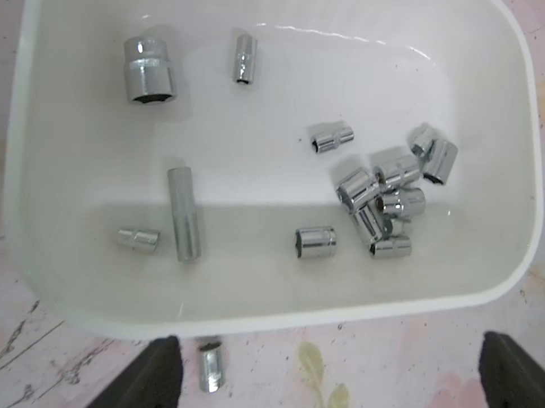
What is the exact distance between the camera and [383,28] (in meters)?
0.224

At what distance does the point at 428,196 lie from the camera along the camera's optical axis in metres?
0.244

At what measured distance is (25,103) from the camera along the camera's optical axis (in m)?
0.148

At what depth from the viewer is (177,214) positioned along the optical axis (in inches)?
8.54

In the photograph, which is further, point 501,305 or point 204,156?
point 501,305

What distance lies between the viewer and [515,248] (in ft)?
0.641

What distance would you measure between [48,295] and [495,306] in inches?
10.28

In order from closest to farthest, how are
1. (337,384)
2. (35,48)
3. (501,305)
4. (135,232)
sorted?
1. (35,48)
2. (135,232)
3. (337,384)
4. (501,305)

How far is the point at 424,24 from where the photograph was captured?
0.709ft

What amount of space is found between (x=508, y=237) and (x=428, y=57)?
122 millimetres

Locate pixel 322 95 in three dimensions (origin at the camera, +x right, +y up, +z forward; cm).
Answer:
(3.2, 6.5, 23.2)

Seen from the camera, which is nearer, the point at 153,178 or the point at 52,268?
the point at 52,268

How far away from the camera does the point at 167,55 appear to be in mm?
204

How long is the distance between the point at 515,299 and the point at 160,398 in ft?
0.855

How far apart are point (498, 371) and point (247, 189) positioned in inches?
6.28

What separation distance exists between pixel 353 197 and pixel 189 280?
0.101 m

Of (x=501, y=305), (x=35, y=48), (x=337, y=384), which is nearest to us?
(x=35, y=48)

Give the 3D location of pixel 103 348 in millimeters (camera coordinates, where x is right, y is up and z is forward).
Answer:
(-82, -65, 218)

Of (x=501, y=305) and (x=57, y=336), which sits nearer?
(x=57, y=336)

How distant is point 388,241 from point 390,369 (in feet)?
0.248

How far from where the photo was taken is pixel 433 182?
9.53 inches

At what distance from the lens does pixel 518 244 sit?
0.641 feet

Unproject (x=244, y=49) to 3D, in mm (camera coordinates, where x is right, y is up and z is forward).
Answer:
(-16, 85, 216)
